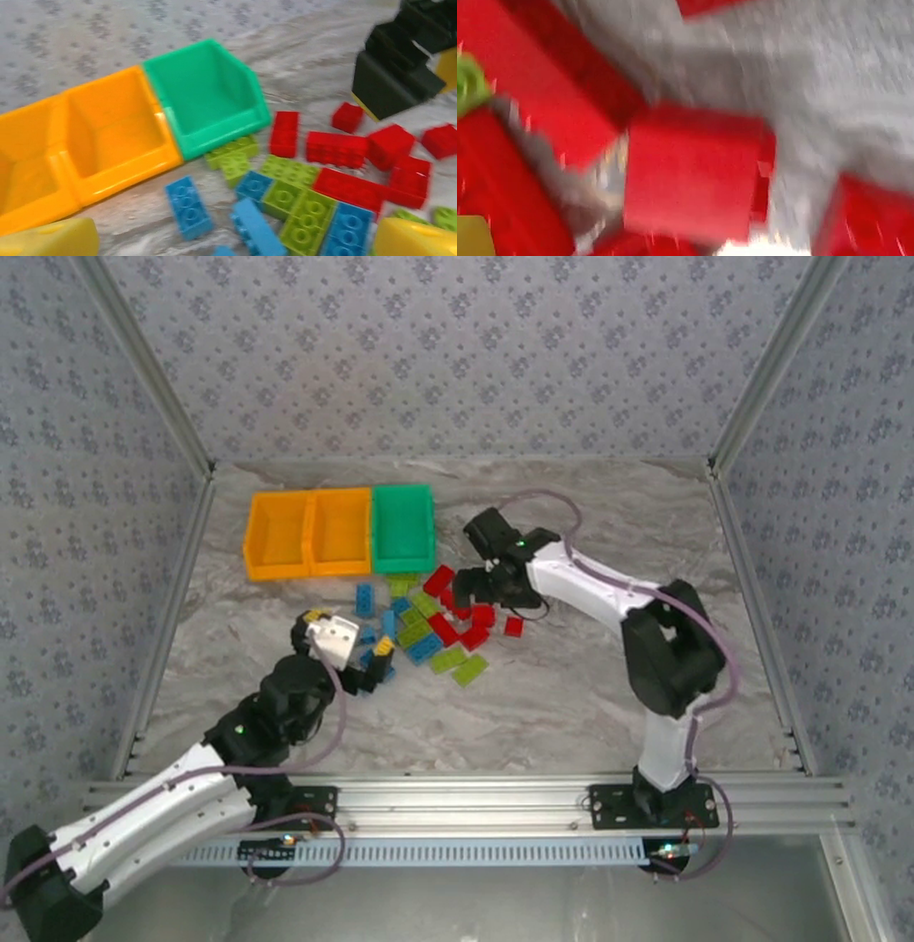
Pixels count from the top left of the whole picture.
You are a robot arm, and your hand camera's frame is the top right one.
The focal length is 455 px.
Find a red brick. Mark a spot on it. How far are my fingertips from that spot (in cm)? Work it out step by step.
Where the fingertips would meet: at (714, 232), depth: about 9.3 cm
Red brick: at (695, 177), depth: about 12.9 cm
Forward = object depth - fingertip depth = 12.9 - 9.3 = 3.6 cm
Right of the fingertips: about -0.5 cm
Down from the fingertips: about -0.2 cm
Total distance = sqrt(forward^2 + right^2 + down^2) = sqrt(3.6^2 + (-0.5)^2 + (-0.2)^2) = 3.6 cm
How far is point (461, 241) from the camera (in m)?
0.083
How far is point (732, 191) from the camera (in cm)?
12.8
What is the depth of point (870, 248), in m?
0.138
